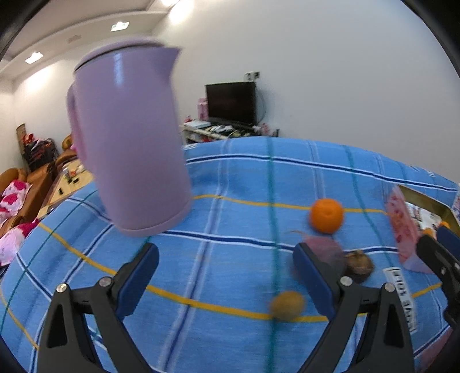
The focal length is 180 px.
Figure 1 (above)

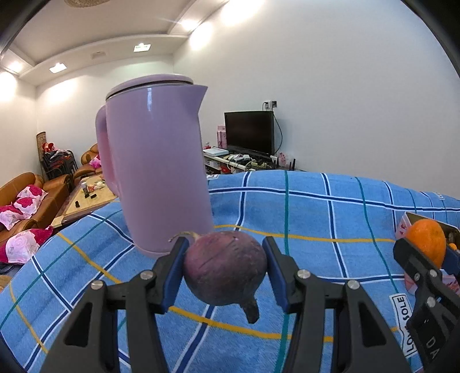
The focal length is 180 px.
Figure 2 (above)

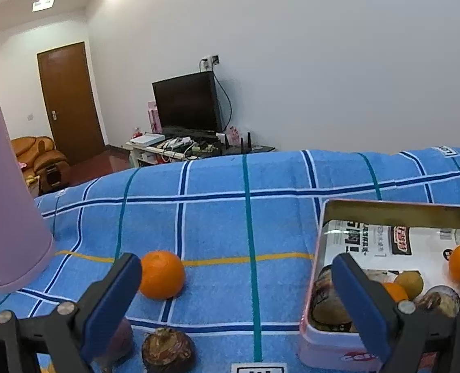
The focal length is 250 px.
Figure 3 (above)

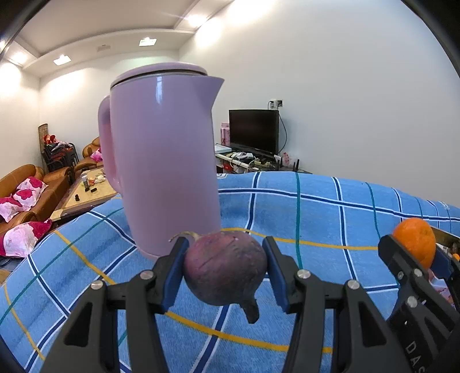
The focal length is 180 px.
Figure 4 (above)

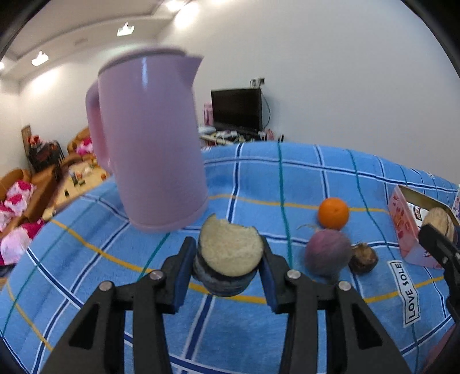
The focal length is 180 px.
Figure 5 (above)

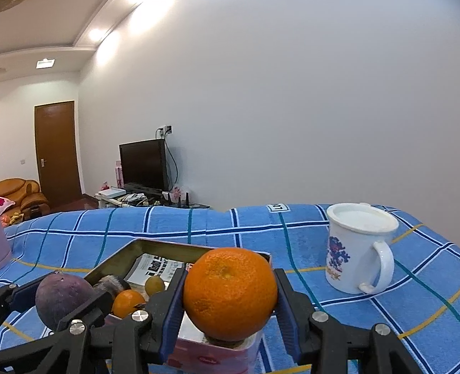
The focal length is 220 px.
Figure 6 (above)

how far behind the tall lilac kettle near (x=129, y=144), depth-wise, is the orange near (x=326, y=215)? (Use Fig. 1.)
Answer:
About 1.2 inches
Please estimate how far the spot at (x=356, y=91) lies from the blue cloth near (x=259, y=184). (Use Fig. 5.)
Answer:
About 50.7 inches
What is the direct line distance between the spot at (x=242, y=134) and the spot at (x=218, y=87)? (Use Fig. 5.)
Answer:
About 33.7 inches
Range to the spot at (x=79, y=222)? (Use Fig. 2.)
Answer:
About 9.7 inches
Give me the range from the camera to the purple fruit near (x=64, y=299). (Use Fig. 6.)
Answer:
About 3.8 inches
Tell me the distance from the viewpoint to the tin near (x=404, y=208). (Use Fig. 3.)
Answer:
About 8.1 inches
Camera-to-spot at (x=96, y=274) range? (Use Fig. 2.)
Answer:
About 6.9 inches
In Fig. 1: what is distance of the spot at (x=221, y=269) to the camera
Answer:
About 6.5 inches
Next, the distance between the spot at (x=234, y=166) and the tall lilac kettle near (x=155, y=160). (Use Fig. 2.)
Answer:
About 66.4 inches
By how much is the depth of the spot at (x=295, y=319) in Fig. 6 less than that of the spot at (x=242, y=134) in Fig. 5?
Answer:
64.9 inches
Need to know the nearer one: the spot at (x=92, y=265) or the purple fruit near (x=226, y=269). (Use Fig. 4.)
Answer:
The purple fruit near (x=226, y=269)
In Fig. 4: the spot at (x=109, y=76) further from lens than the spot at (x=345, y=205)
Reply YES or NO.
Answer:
YES
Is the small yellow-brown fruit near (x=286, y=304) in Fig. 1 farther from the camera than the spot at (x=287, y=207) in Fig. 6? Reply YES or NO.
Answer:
NO
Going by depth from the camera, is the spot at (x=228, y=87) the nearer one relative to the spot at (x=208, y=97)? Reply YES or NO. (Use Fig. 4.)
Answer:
NO
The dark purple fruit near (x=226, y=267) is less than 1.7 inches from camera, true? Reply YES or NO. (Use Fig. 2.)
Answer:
NO
